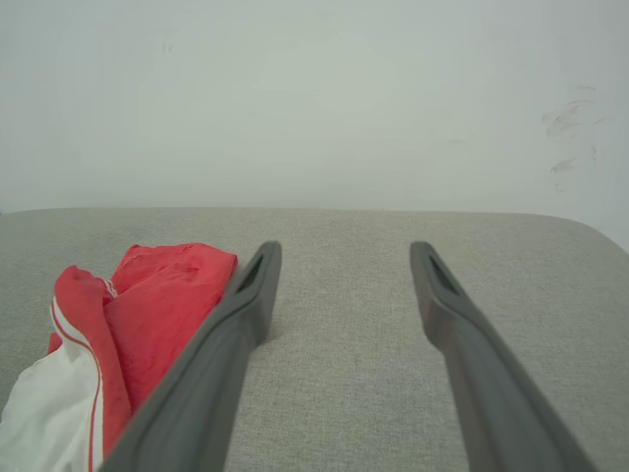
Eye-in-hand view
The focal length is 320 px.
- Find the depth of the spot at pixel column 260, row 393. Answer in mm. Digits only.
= 249
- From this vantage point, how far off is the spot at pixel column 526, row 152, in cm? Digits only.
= 56.8
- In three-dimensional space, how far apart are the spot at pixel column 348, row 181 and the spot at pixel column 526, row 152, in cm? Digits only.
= 34.7
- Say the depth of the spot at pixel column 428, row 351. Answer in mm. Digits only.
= 264
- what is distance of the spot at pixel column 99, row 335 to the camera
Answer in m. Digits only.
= 0.221
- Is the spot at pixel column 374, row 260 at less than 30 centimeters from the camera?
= No
